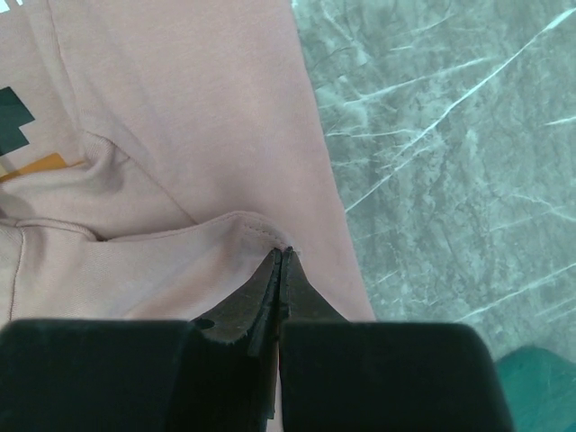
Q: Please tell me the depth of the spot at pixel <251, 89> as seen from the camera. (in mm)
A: 160 mm
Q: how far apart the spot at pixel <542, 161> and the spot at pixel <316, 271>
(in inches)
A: 7.7 in
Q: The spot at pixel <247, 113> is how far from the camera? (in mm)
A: 163 mm
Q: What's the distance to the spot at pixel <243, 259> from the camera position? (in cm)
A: 17.4 cm
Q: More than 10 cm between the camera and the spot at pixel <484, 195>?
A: yes
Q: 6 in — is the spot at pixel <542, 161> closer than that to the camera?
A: no
